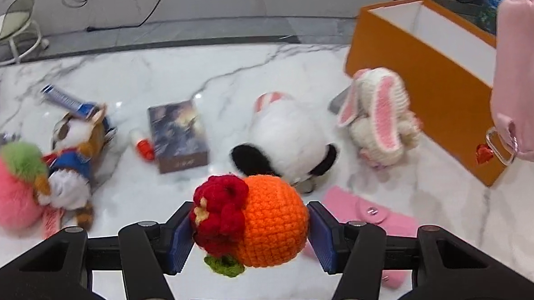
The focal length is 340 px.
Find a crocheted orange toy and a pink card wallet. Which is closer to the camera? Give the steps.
Crocheted orange toy: at (253, 220), depth: about 11.9 cm
Pink card wallet: at (346, 206), depth: about 31.9 cm
Compare the depths: 11.9 < 31.9
Closer: crocheted orange toy
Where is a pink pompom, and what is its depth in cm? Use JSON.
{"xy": [9, 202], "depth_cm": 25.1}
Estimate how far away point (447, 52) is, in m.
0.56
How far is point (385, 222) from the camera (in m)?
0.31
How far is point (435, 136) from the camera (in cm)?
42.8
